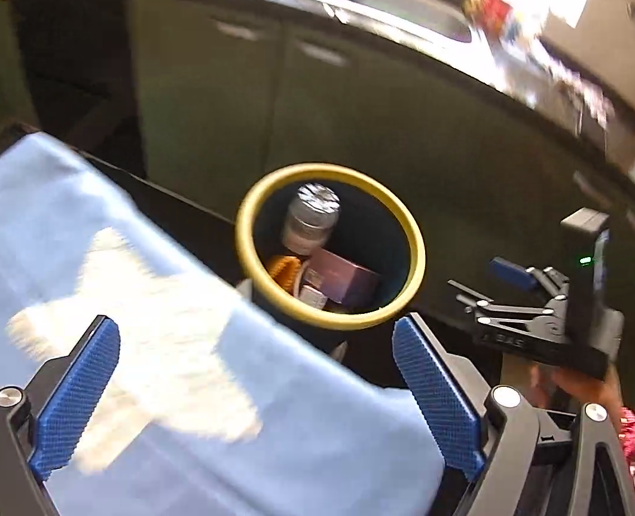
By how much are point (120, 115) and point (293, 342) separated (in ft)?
3.18

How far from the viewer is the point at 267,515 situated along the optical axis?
8.92 inches

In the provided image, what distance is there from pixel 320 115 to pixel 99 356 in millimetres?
721

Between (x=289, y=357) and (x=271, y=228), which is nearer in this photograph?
(x=289, y=357)

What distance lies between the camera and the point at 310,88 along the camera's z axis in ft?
2.25

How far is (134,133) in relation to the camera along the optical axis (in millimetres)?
969

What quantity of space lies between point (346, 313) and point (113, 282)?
0.31 metres

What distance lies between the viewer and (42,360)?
0.23 metres

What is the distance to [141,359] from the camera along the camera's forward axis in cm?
26.7

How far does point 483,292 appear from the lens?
0.96 metres

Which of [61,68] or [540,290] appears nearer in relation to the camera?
[540,290]

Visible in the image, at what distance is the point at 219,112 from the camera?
31.95 inches

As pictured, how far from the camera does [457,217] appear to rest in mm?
806

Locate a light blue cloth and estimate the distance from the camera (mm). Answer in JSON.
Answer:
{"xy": [135, 427], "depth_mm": 236}

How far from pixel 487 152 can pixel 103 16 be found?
3.112 feet

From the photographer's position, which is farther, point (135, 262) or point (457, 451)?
point (135, 262)

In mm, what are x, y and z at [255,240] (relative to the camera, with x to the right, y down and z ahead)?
(-80, -22, 470)

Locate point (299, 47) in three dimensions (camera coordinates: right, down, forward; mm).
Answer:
(-21, -397, 619)
